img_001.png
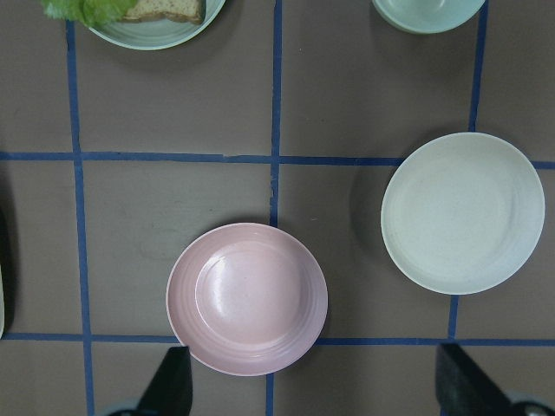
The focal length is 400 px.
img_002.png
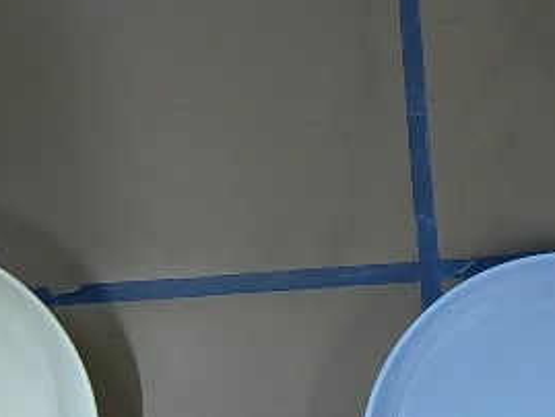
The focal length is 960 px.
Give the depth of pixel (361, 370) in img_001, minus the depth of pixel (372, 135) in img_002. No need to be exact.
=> 75 millimeters.
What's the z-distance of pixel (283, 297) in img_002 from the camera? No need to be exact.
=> Roughly 477 millimeters.
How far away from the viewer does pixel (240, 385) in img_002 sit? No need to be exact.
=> Roughly 479 millimeters.
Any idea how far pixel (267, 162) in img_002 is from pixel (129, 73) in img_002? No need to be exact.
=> Roughly 81 millimeters.
